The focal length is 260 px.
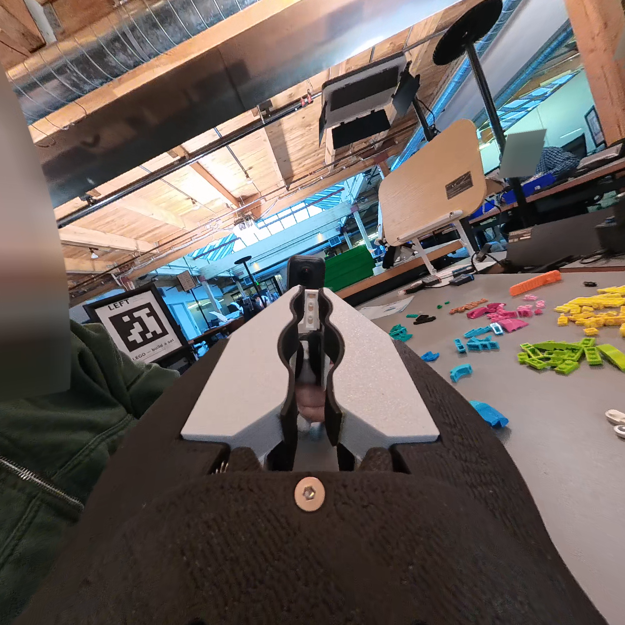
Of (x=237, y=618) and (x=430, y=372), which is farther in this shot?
(x=430, y=372)

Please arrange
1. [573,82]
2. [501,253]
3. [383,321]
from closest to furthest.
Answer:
[383,321] < [501,253] < [573,82]

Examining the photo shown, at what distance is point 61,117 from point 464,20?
3.052 metres

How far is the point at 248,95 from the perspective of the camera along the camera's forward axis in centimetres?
225.1

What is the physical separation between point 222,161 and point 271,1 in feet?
9.407

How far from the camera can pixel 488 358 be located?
285 mm

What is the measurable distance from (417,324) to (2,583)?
55.0 cm

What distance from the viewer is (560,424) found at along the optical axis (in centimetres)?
17.5

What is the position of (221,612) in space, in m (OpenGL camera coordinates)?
(-0.013, -0.043, -0.038)

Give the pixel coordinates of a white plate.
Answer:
(311, 312)

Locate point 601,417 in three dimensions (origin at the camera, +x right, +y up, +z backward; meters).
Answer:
(0.184, -0.067, -0.167)

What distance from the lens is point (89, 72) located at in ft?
5.622

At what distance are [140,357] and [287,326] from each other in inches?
43.81

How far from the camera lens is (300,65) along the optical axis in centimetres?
225.1

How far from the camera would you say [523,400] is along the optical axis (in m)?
0.208

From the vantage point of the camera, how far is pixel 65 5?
5.991 ft

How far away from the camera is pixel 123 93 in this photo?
85.58 inches

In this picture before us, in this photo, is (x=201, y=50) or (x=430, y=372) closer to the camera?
(x=430, y=372)
